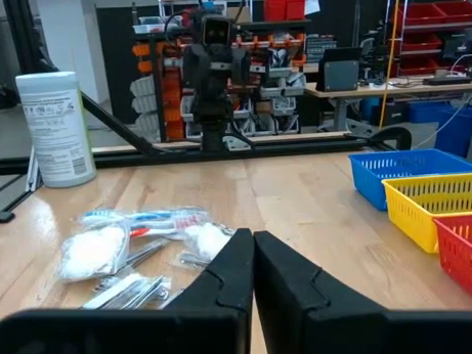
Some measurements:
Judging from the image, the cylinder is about 209 mm long.
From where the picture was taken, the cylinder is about 576 mm away.
